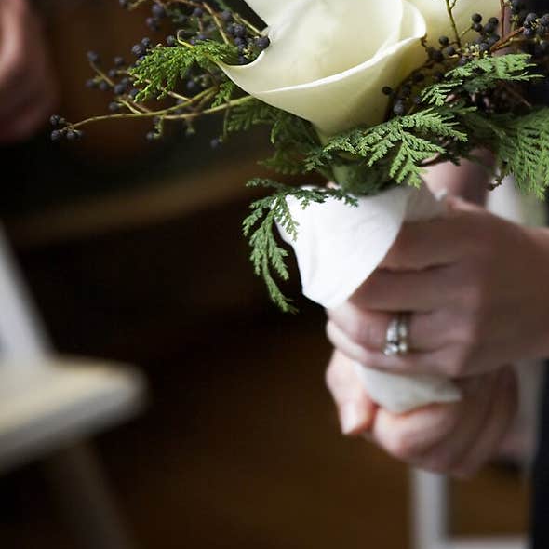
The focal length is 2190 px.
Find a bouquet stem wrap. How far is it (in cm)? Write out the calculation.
Location: (352, 261)
Opposite edges: (339, 201), (407, 410)
Size in the image = sqrt((407 - 339)^2 + (410 - 201)^2) = 220 px
Actual size: about 10.4 cm
Distance = focal length * actual size / size in the image = 2190 * 10.4 / 220 = 103.5 cm
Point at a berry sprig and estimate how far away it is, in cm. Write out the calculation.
Location: (169, 70)
Opposite edges: (53, 140), (245, 19)
Size in the image = sqrt((245 - 53)^2 + (140 - 19)^2) = 227 px
Actual size: about 10.3 cm
Distance = focal length * actual size / size in the image = 2190 * 10.3 / 227 = 99.4 cm
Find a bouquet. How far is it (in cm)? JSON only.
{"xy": [357, 20], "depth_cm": 97.6}
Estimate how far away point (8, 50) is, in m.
1.536
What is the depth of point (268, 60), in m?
0.957
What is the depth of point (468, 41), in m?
1.005
